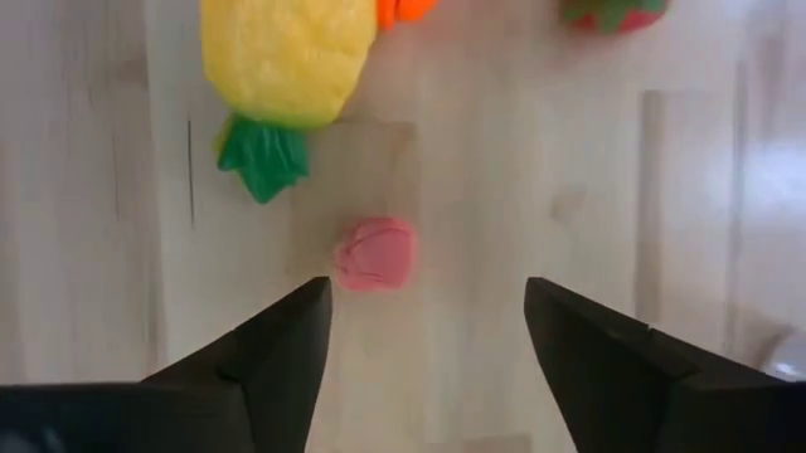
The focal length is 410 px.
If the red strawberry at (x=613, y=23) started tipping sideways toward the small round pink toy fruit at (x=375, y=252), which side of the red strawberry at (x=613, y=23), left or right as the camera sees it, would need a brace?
Left
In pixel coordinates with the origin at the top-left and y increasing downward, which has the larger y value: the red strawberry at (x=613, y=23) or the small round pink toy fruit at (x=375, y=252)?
The small round pink toy fruit
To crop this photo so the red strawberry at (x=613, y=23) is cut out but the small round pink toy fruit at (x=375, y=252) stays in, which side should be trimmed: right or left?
Right
